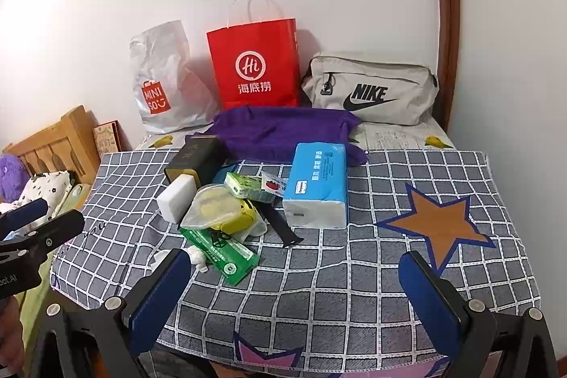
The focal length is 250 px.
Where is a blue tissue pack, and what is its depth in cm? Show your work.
Position in the image: (314, 199)
Edge pixels: (287, 185), (347, 185)
Size in pixels = 347 − 287 = 60 px
Physical size ≈ 8.7 cm
Distance from the camera = focal length × physical size / size in pixels = 250 × 8.7 / 60 = 36.2 cm
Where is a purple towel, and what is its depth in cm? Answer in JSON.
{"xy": [268, 134], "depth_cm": 59.5}
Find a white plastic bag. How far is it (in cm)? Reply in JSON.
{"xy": [172, 98], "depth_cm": 59.5}
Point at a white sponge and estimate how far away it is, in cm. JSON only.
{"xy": [174, 201], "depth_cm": 37.4}
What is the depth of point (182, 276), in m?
0.09
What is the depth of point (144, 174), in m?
0.52
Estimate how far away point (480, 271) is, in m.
0.26
